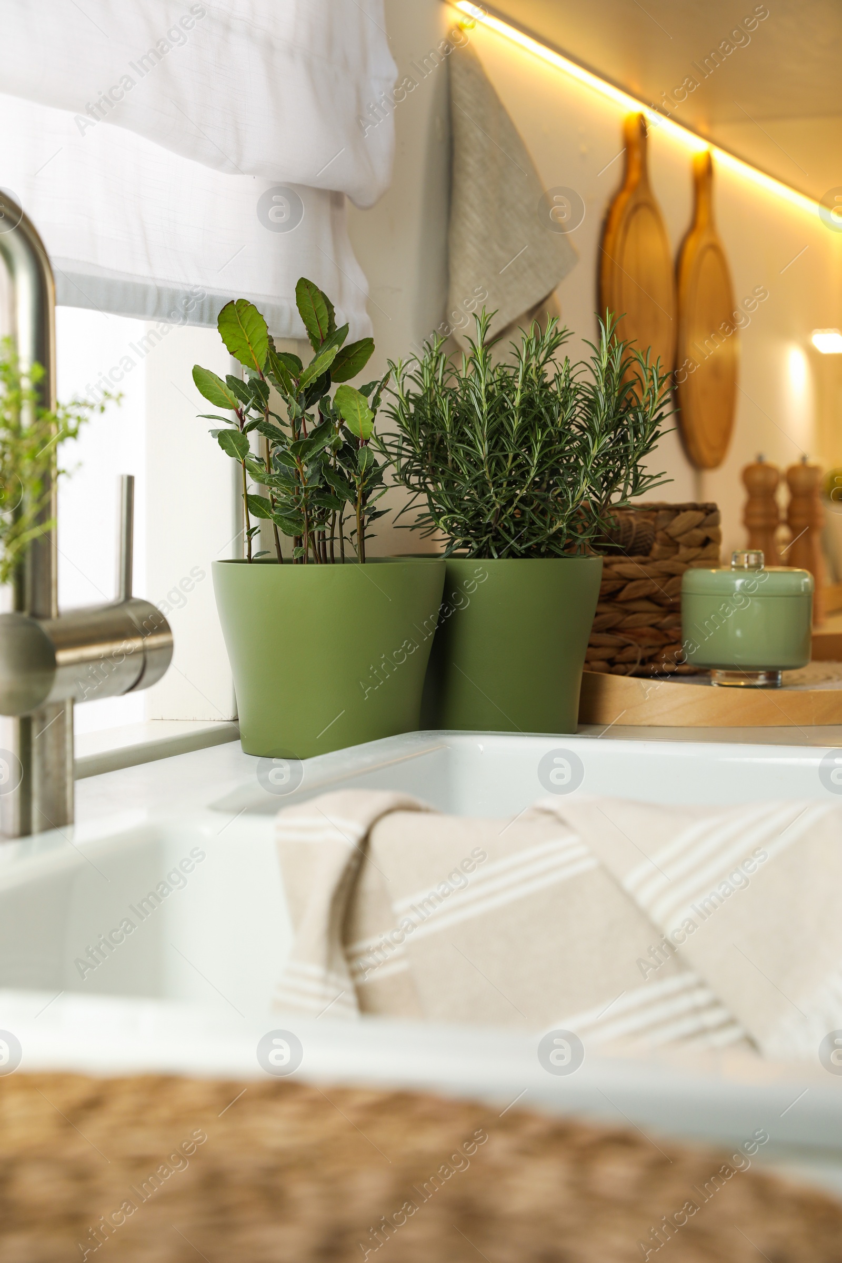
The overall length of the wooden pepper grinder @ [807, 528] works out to 0.2 m.
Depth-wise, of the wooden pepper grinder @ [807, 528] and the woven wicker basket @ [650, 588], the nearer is the woven wicker basket.
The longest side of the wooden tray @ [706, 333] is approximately 0.4 m.
